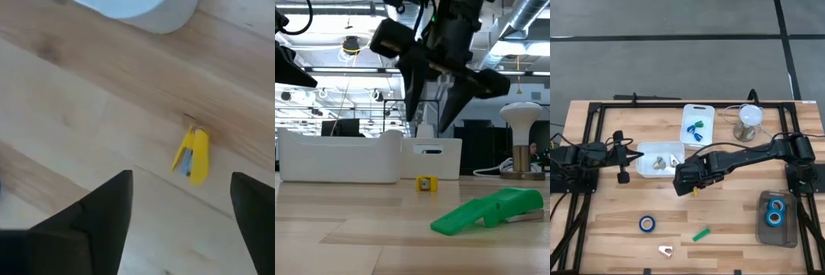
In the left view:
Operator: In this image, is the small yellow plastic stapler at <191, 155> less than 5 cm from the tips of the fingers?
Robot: nope
